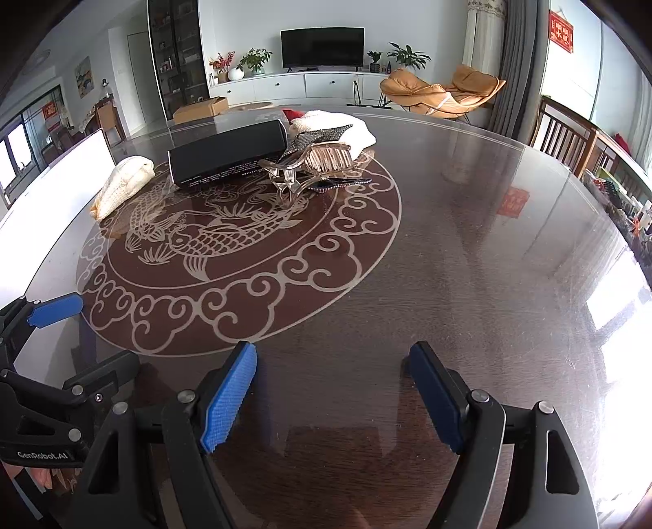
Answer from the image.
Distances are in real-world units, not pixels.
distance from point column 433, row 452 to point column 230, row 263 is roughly 17 centimetres
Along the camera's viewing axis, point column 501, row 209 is 21 centimetres out.
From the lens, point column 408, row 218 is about 20 centimetres away.
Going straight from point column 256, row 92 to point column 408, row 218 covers 302 centimetres.
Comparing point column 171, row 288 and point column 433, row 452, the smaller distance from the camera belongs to point column 433, row 452.
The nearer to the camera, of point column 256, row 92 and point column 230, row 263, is point column 230, row 263.
